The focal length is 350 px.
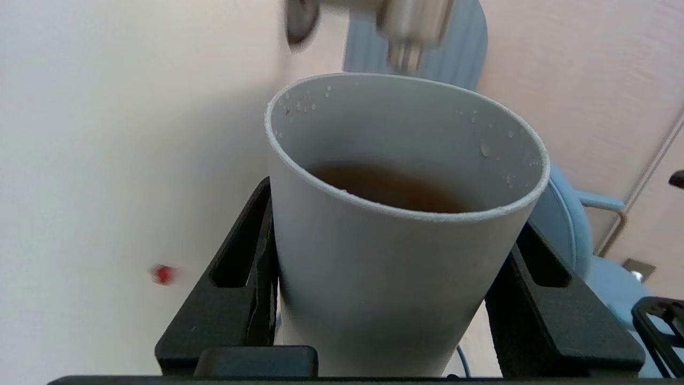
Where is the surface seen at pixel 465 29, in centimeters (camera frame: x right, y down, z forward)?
(36.0, -48.7, 101.9)

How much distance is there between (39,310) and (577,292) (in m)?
0.189

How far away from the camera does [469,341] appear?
0.303 meters

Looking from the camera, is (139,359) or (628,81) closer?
(139,359)

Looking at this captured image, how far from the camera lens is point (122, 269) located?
139mm

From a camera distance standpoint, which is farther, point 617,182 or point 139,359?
point 617,182

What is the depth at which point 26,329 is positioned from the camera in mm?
149

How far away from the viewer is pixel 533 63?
3.405 ft

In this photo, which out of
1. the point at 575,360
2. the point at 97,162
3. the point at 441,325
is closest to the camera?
the point at 575,360

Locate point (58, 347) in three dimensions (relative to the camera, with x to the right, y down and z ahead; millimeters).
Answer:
(-125, 66, 154)

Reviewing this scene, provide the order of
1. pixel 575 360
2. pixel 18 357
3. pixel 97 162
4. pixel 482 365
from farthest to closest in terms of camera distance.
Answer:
pixel 482 365
pixel 18 357
pixel 97 162
pixel 575 360

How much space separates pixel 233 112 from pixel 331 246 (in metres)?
0.083

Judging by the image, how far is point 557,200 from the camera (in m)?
0.631

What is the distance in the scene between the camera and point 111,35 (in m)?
0.102

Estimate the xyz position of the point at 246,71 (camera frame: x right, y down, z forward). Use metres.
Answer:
(-0.035, -0.046, 0.129)

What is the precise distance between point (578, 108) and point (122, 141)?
126.3 cm

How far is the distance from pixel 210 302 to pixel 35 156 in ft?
0.290

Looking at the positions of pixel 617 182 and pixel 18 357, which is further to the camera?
pixel 617 182

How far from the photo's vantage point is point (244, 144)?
0.140 m

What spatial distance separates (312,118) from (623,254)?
1504 millimetres

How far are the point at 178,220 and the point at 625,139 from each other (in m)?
1.340

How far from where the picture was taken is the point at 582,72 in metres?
1.022

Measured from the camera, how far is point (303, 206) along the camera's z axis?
0.071m
